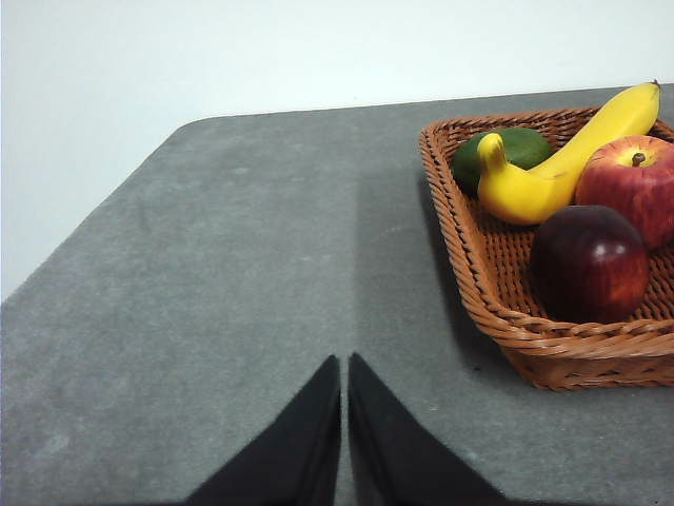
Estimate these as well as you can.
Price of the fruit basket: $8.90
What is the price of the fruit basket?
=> The fruit basket costs $8.90.
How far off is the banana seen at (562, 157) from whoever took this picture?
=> 36.7 cm
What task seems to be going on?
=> Picking or placing fruit.
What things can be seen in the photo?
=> A wicker basket, a banana, a red apple, a dark maroon fruit, a green fruit, a grey surface and dark gripper fingers.
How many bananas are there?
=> There is one banana.
